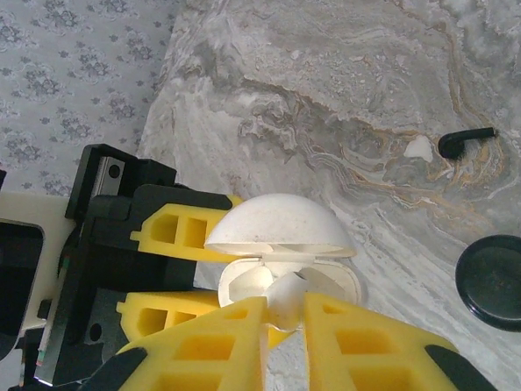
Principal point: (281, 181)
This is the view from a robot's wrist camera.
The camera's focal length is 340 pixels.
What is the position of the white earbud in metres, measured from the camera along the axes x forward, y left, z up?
[0.090, -0.003, -0.031]
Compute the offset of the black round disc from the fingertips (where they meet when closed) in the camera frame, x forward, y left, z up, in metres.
[0.080, -0.115, -0.016]
